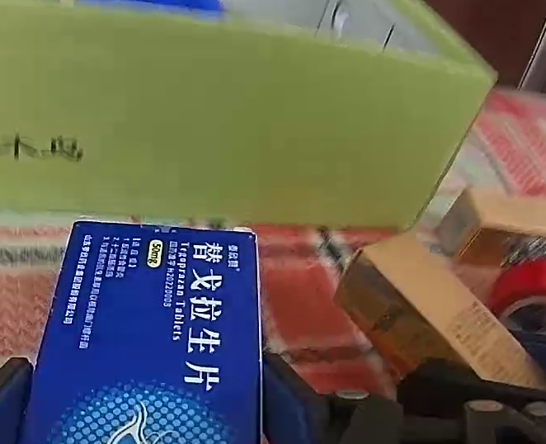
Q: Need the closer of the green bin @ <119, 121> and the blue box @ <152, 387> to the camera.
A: The blue box is closer to the camera.
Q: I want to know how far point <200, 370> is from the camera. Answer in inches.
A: Estimated at 5.4in.
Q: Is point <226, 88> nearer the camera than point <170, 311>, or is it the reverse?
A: Point <170, 311> is in front.
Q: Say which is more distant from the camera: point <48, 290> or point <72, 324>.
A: My answer is point <48, 290>.
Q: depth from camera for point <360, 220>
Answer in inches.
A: Close to 10.8in.
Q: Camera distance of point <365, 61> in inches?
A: It's 8.3in away.
